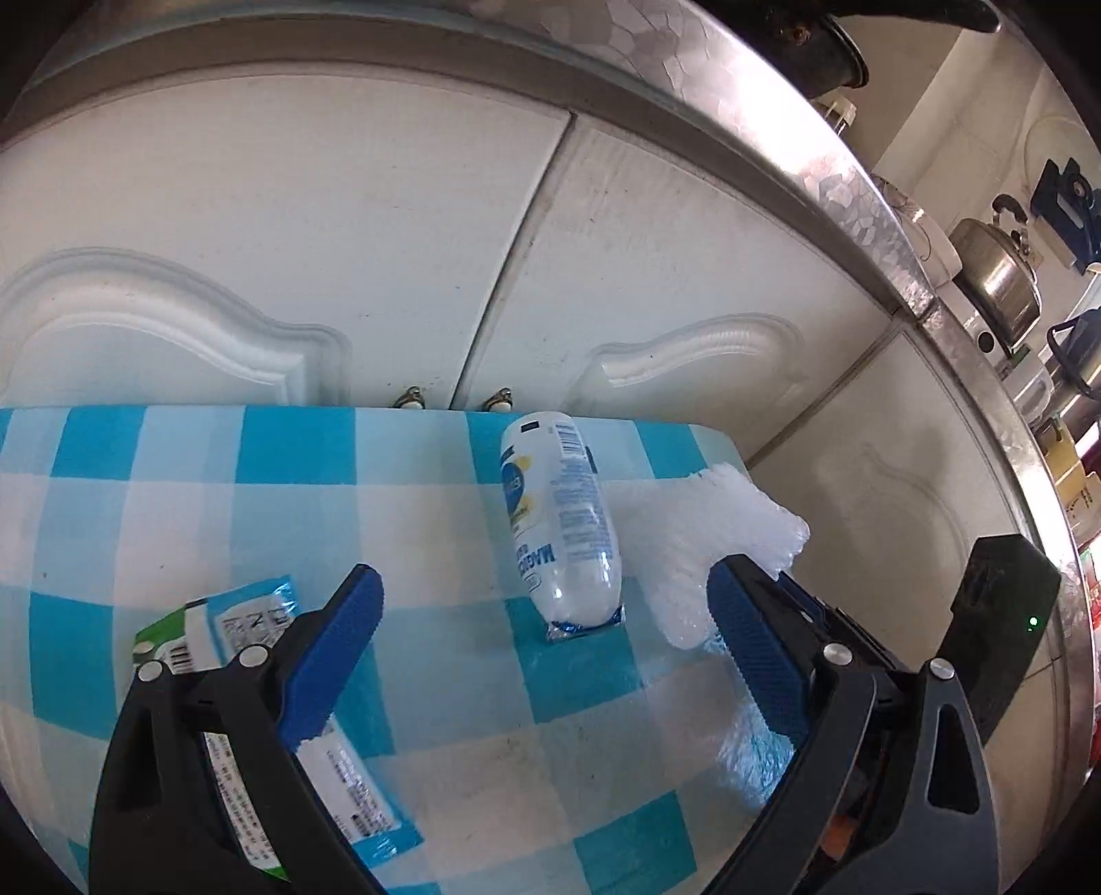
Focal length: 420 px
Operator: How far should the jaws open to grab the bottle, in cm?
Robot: 3.6
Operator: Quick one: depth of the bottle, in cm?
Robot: 14.7
